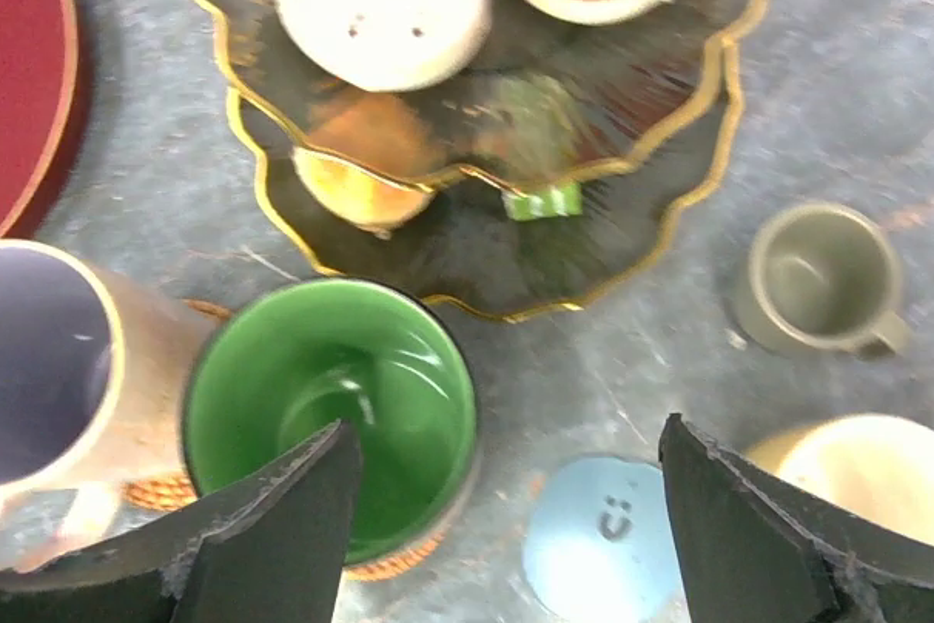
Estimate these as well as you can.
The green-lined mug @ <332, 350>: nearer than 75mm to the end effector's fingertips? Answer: No
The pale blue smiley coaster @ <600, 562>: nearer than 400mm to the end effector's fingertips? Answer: Yes
